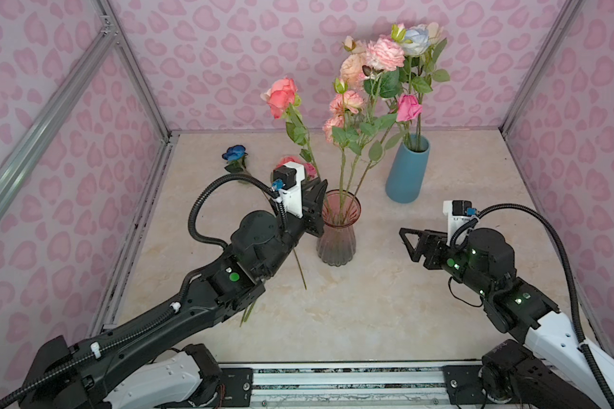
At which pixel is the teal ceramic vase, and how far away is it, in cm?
(404, 185), 103.9 cm
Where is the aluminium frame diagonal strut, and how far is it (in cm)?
(68, 89), 77.2 cm
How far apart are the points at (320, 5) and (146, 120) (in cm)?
67.4
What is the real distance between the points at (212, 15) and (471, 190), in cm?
89.6
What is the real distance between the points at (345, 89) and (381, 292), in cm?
51.0
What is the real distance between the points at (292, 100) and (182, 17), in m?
0.480
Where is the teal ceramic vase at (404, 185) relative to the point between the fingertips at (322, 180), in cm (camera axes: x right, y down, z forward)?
24.1, 3.4, 34.3
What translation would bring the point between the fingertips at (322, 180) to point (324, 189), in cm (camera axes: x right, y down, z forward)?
0.3, 1.7, -1.2
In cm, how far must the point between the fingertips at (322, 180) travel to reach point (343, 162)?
9.5
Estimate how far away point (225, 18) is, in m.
0.962
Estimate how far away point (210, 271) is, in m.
0.552
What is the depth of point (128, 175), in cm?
106.8
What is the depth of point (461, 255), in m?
0.673
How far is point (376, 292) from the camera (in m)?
0.883
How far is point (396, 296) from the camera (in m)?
0.873
